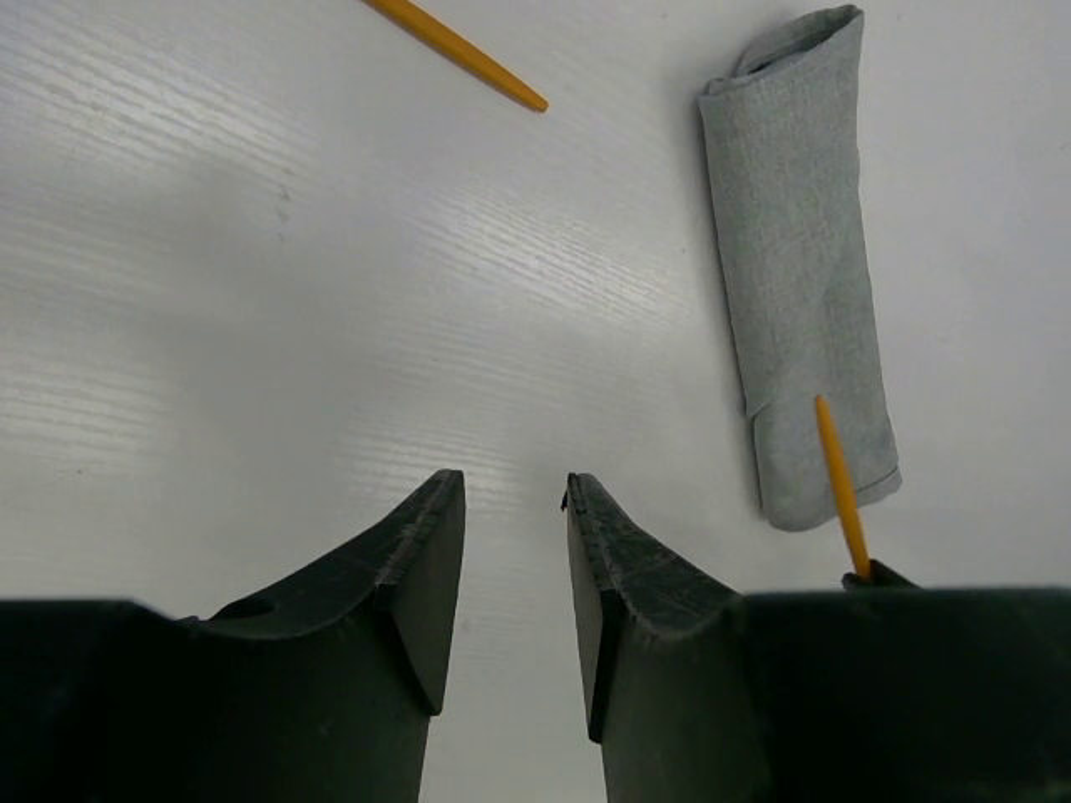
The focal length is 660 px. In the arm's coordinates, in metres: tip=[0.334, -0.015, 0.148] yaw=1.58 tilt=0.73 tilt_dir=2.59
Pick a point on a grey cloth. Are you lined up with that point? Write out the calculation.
Grey cloth: pixel (778, 121)
Spot straight below the gripper: (382, 365)
Gap right in the picture ~ 0.172 m
Gap up in the picture ~ 0.098 m
Picture right, in the arm's axes = (cos(yaw), sin(yaw)) = (cos(1.58), sin(1.58)) = (-0.009, 1.000)
Picture up, in the arm's axes = (-sin(yaw), cos(yaw)) = (-1.000, -0.009)
Move = gap right * picture right + gap up * picture up = 0.172 * (-0.009, 1.000) + 0.098 * (-1.000, -0.009) = (-0.100, 0.171) m
Goal = tip + move = (0.334, -0.015) + (-0.100, 0.171) = (0.234, 0.156) m
Length of the move = sqrt((-0.100)**2 + 0.171**2) = 0.198 m
Lined up (within 0.02 m)? 0.198 >= 0.02, so no
